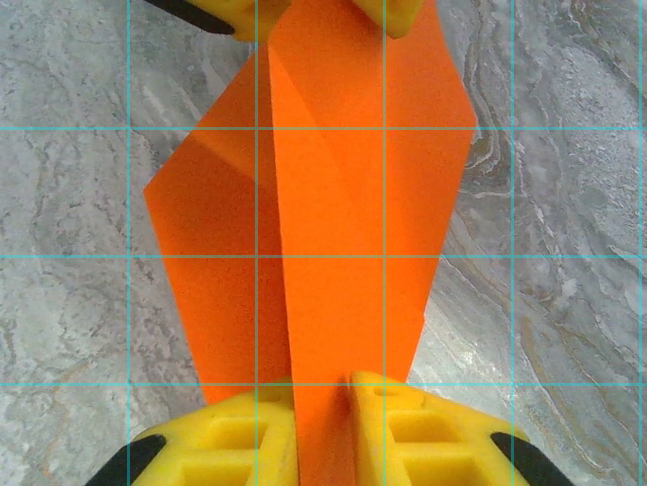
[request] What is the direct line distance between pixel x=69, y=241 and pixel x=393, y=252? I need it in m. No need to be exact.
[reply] 0.09
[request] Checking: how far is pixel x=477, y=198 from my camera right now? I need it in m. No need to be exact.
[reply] 0.16
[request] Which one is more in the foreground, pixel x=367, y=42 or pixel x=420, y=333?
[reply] pixel x=367, y=42
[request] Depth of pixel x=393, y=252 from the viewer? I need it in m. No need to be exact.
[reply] 0.12
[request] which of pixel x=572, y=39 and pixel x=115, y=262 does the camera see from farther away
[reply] pixel x=572, y=39
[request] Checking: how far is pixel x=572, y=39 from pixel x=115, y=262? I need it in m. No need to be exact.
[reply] 0.26
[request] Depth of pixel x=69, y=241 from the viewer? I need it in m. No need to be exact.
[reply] 0.11
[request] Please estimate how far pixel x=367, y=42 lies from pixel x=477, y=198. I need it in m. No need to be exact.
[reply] 0.08
